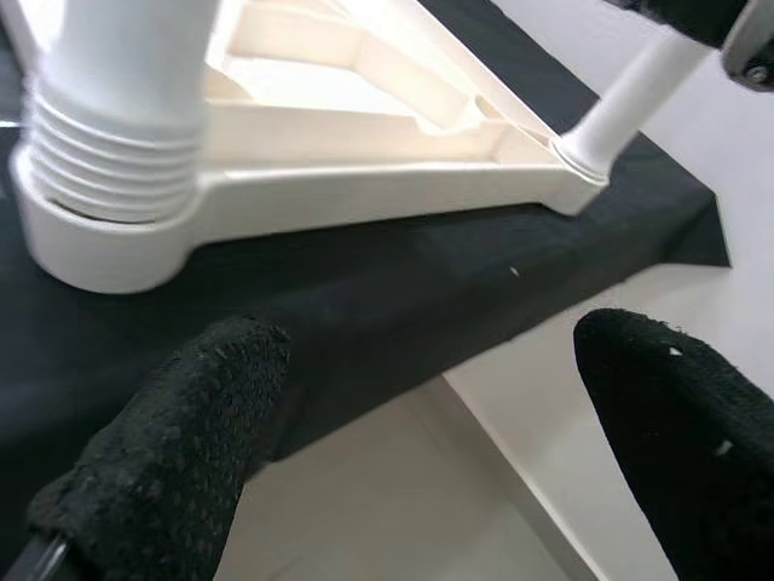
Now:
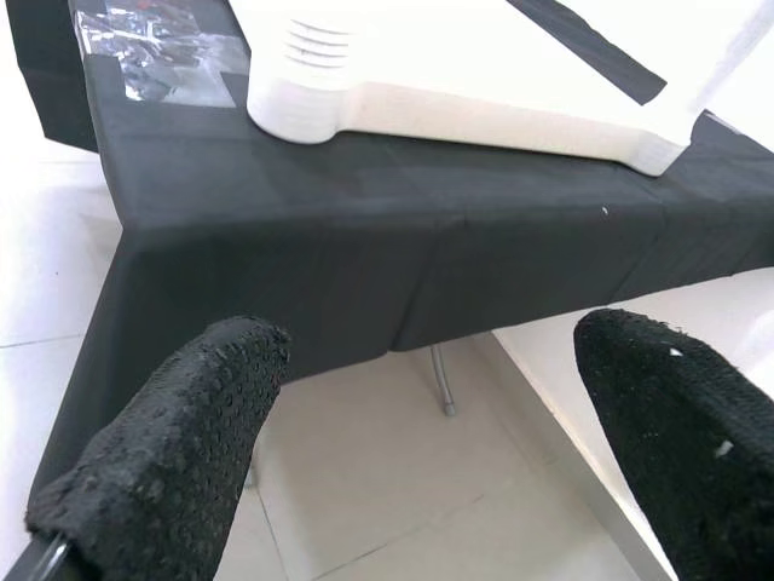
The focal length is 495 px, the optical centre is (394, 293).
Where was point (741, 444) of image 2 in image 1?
on the gripper
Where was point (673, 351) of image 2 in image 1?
on the gripper
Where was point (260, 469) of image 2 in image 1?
hidden
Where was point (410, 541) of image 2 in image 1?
[321, 549]
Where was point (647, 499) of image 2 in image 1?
on the gripper
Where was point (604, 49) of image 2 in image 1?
[509, 26]
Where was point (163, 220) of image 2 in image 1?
out of view
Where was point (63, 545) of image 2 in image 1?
on the gripper
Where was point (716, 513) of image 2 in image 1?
on the gripper
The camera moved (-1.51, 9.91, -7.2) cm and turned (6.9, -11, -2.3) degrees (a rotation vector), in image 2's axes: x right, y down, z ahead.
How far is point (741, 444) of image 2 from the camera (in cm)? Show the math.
Match in image 1: it moves with the camera, so can't triangulate
Depth by eye ≈ 6.1 cm
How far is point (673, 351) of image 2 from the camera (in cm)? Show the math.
Match in image 1: it moves with the camera, so can't triangulate
Depth by eye ≈ 7.8 cm
